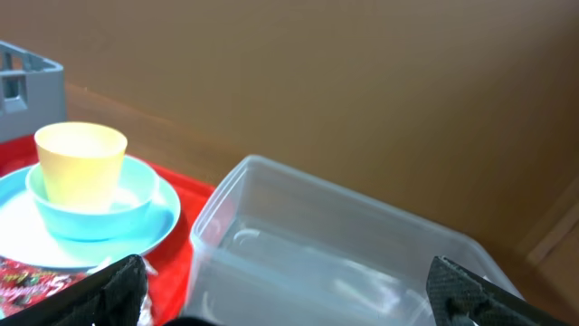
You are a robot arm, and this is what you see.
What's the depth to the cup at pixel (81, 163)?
10.5 inches
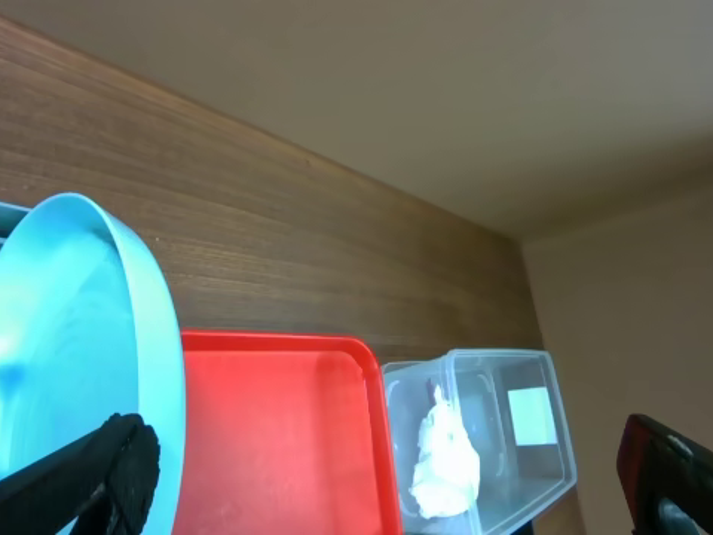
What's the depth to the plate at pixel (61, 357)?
8.3 inches
